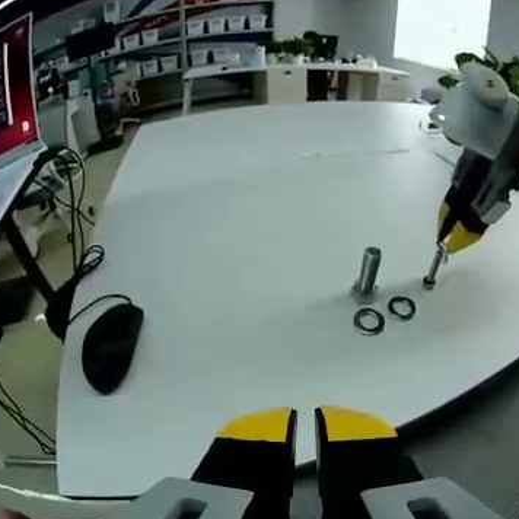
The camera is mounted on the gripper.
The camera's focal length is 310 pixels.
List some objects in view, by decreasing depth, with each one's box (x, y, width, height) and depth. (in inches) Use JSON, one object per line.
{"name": "white storage bin", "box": [159, 55, 19, 18], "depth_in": 145.6}
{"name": "white storage bin", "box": [249, 15, 19, 16], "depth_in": 143.5}
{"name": "white desk", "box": [182, 63, 228, 52], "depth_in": 99.9}
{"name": "black computer mouse", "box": [82, 303, 62, 92], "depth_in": 10.8}

